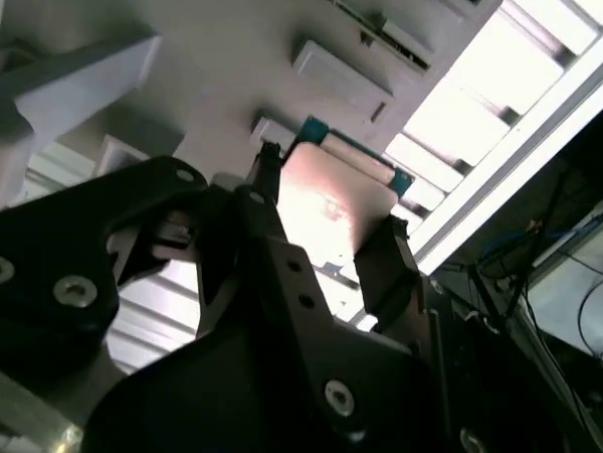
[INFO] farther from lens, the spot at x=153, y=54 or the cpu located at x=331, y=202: the spot at x=153, y=54
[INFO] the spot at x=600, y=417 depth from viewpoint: 169.0 cm
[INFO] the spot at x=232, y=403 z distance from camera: 6.3 cm
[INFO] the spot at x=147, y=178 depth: 9.8 cm
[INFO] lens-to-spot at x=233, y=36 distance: 21.2 cm
